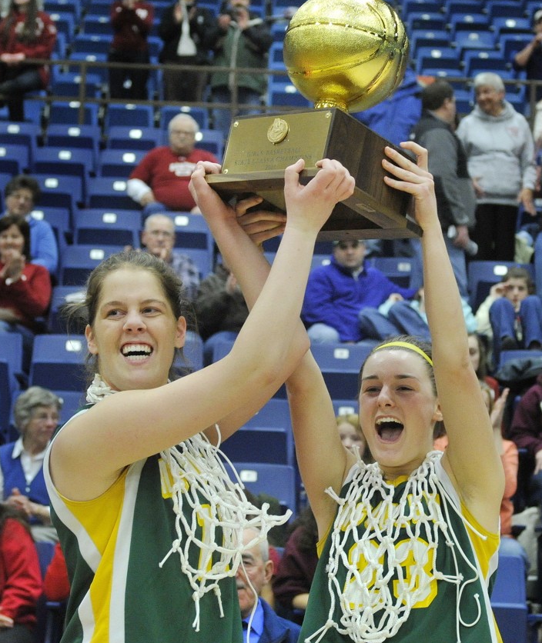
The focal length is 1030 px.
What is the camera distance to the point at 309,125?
2.13 metres

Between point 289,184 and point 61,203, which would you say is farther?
point 61,203

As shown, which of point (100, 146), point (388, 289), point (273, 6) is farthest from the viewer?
point (273, 6)

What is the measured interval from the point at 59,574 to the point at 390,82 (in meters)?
2.53

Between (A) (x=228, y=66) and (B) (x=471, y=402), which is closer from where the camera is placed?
(B) (x=471, y=402)

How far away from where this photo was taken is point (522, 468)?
17.6ft

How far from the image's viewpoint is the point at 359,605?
6.62 feet

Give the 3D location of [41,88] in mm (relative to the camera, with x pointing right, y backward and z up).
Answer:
(-2092, -9464, 2128)

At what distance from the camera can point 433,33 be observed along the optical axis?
11.6 m

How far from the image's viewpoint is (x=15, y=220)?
651 cm

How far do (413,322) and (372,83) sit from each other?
3.75 metres

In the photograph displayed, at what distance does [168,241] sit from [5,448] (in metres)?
2.02

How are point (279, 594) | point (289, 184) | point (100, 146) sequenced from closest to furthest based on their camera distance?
point (289, 184) → point (279, 594) → point (100, 146)

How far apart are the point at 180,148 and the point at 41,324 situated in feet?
6.74

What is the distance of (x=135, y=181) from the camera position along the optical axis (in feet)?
25.9

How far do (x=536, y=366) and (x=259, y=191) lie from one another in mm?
3927

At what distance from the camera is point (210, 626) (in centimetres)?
183

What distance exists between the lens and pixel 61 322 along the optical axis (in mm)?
6301

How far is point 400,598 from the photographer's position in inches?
78.2

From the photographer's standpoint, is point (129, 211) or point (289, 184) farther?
point (129, 211)

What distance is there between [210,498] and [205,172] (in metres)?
0.70

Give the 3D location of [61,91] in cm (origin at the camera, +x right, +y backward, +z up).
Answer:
(-205, -1020, 226)

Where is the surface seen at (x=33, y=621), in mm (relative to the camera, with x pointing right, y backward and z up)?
(-950, -4139, -1199)
